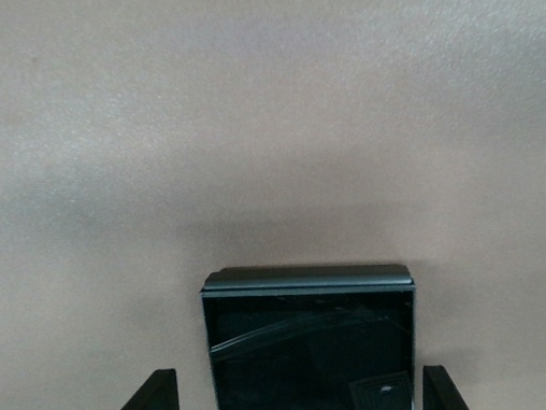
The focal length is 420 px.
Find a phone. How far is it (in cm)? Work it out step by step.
Position in the image: (312, 342)
Edges: (212, 372), (413, 372)
Span in pixels = 413 - 212 = 201 px
Actual span ≈ 7.0 cm
Depth = focal length × actual span / span in pixels = 420 × 7.0 / 201 = 14.6 cm
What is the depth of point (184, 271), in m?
0.153
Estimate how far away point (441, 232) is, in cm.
14.7
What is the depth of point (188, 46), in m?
0.133
